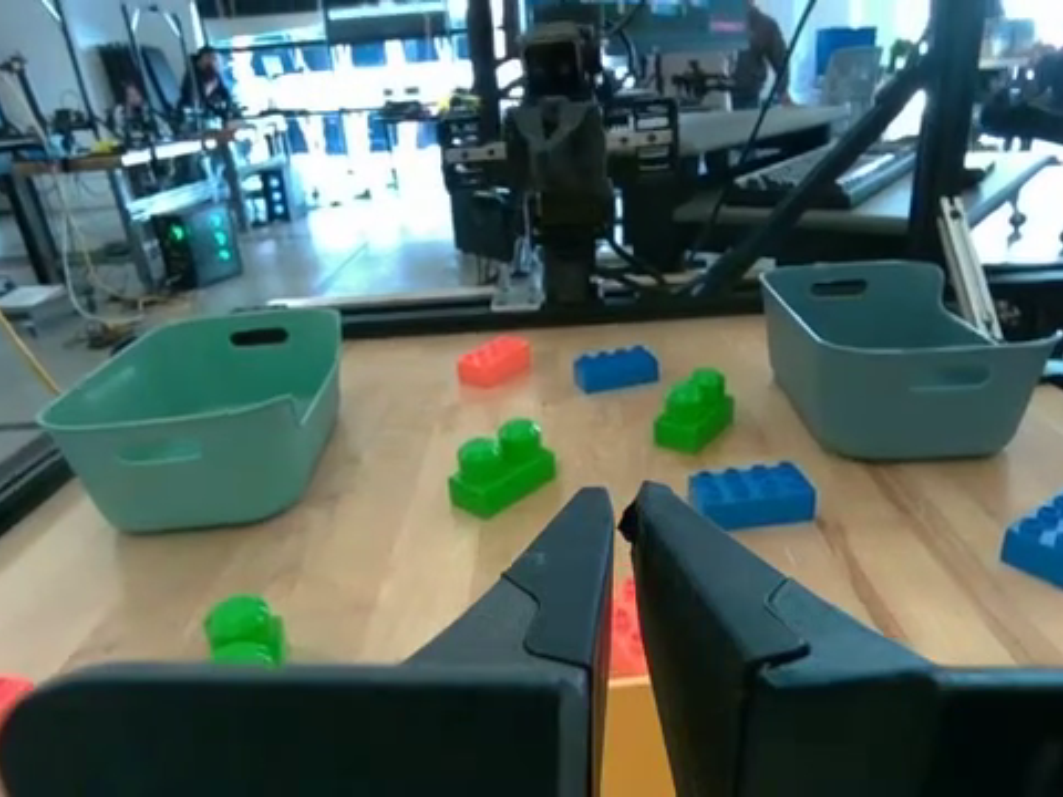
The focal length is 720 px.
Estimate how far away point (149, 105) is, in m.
4.63
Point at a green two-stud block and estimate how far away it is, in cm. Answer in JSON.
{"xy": [240, 627], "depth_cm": 29.2}
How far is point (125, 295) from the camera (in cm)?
441.2
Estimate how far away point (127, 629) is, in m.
0.35
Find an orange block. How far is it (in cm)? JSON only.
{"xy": [499, 357], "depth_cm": 61.1}
